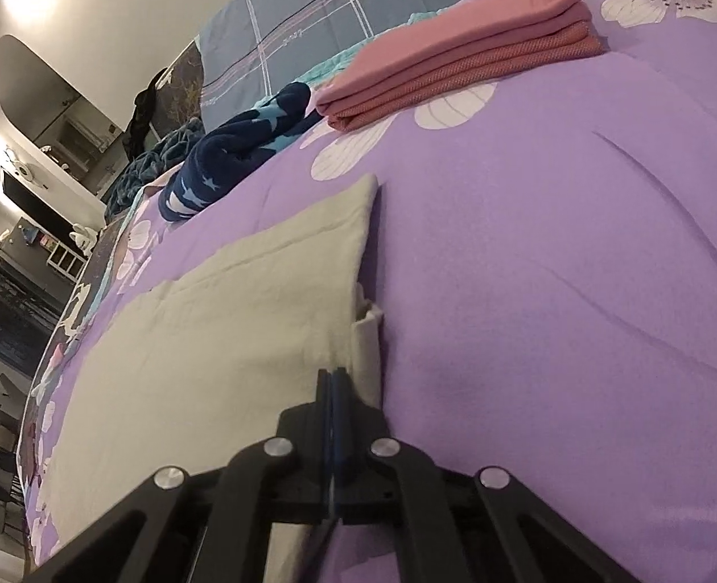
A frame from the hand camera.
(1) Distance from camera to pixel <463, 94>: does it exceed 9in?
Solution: no
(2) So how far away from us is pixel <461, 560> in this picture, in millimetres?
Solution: Its depth is about 46mm.
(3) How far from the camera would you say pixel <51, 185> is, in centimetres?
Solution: 218cm, roughly.
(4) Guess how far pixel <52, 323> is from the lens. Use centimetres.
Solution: Pixel <52, 323> sits about 319cm away.
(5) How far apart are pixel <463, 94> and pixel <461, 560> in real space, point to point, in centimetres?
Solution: Estimated: 20cm.
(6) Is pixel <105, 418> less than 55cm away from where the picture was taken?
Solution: yes
